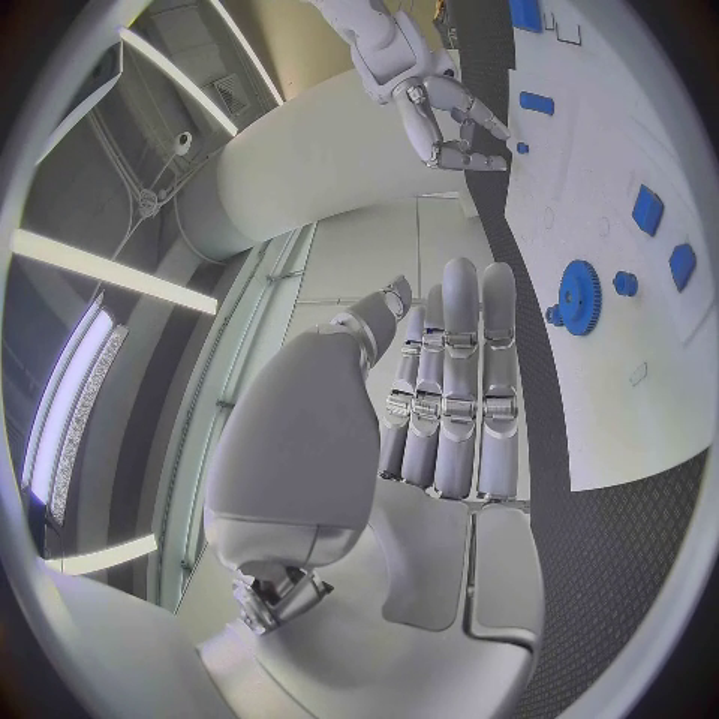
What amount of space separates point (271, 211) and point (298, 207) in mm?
222

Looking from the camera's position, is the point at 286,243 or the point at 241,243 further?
the point at 286,243

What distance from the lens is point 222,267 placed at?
1.729 meters

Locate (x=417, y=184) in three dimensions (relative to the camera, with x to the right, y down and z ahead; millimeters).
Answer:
(335, -875, 1057)

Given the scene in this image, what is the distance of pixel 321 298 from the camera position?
1.390 metres

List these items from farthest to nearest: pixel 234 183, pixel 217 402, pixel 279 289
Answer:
pixel 279 289 > pixel 217 402 > pixel 234 183

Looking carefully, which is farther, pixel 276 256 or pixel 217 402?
pixel 276 256

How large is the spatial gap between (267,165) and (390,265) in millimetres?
977

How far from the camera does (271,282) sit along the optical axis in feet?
6.475

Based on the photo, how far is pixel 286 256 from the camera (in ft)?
6.730

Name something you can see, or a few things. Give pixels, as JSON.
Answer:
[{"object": "gear", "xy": [575, 294]}]

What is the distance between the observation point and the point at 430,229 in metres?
1.331

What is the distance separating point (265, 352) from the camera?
157.1 centimetres

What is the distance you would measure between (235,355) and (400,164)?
5.829 feet

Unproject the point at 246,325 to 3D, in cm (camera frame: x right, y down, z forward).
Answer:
(-113.5, -27.8, 178.3)

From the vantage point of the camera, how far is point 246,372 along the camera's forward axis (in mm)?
1551

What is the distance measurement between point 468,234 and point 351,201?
2.742 feet

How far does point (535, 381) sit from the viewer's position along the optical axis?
26.0 centimetres
